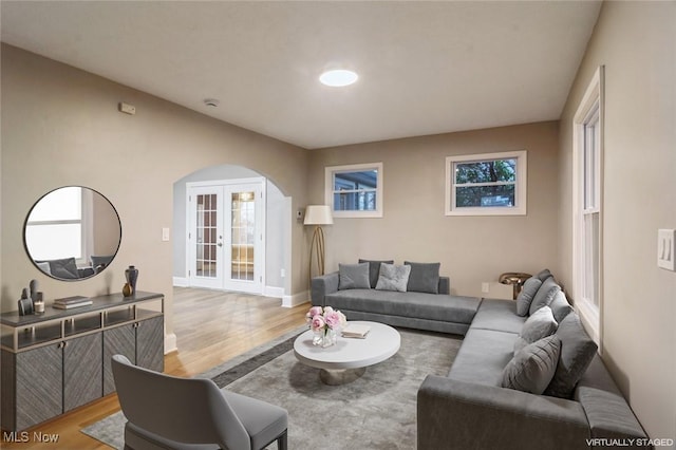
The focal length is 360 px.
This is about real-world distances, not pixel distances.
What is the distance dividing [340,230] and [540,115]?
3266 millimetres

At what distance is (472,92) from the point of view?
3564 mm

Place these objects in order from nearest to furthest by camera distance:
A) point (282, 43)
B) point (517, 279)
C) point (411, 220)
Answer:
point (282, 43) → point (517, 279) → point (411, 220)

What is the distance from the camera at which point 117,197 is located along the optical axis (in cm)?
335

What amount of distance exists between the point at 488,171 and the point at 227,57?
3.78 meters

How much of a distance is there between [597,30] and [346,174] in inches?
164

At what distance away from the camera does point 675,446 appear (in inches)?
43.9

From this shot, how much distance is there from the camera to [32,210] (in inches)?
108

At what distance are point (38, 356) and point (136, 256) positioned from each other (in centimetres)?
124

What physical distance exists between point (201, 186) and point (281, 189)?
9.32 ft

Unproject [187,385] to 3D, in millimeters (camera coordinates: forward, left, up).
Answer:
(1333, 554, -589)

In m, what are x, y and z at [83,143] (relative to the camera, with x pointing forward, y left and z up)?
(3.08, 2.16, 0.70)

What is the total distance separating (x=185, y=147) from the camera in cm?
401

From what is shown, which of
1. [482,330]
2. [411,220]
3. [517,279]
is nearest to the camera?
[482,330]

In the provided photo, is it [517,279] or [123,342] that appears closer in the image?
[123,342]

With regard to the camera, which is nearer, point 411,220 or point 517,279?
point 517,279

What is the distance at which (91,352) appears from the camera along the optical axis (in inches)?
107

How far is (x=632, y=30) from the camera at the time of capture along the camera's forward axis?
5.14 feet

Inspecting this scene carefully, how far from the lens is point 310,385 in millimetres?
2973

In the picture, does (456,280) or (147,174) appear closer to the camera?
(147,174)

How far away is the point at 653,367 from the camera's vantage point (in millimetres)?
1338

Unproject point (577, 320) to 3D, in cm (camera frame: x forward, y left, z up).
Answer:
(216, -143, -57)

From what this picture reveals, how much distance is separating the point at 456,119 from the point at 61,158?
412cm
